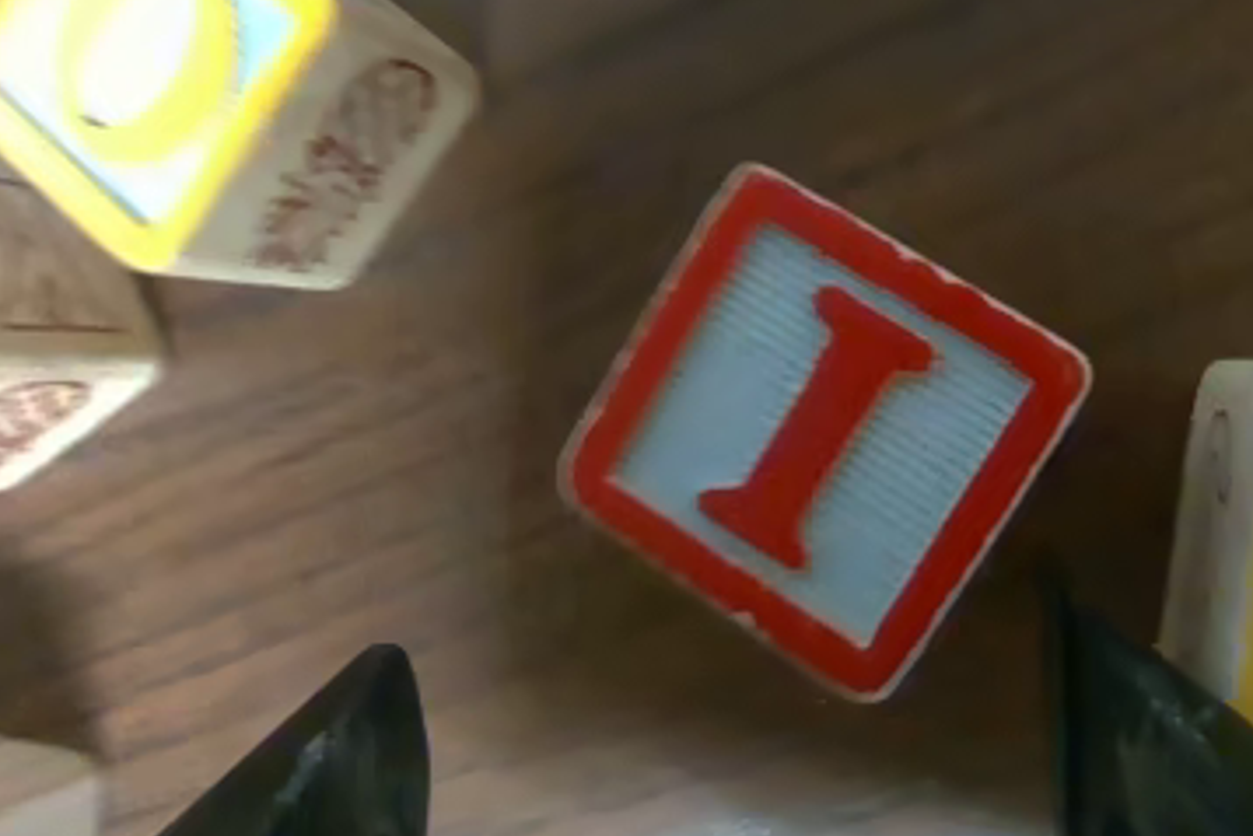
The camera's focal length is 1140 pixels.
> Rotate the picture so its left edge becomes the top. Is the yellow-edged block at (229, 106) now below or above the red-edged block at (834, 407)?
Above
> If the red-edged block at (834, 407) were shoved straight away from the yellow-edged block at (229, 106), which way would it slide in the camera's view, right or left?
Right
